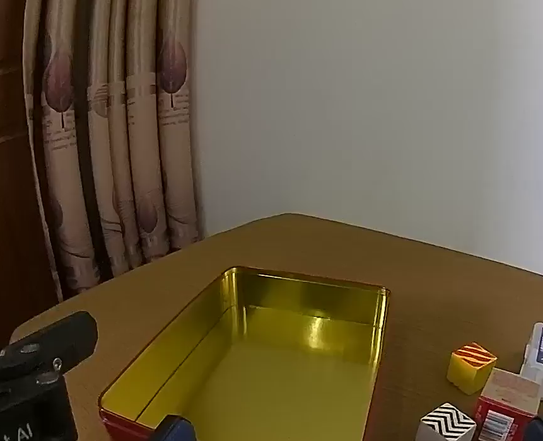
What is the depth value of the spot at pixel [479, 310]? The spot at pixel [479, 310] is at a depth of 403 mm.
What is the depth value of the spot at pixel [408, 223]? The spot at pixel [408, 223] is at a depth of 653 mm.
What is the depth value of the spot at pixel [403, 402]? The spot at pixel [403, 402] is at a depth of 273 mm.
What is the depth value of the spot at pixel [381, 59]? The spot at pixel [381, 59] is at a depth of 623 mm.
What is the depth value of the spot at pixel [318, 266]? The spot at pixel [318, 266] is at a depth of 539 mm.
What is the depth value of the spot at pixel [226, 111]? The spot at pixel [226, 111] is at a depth of 913 mm.
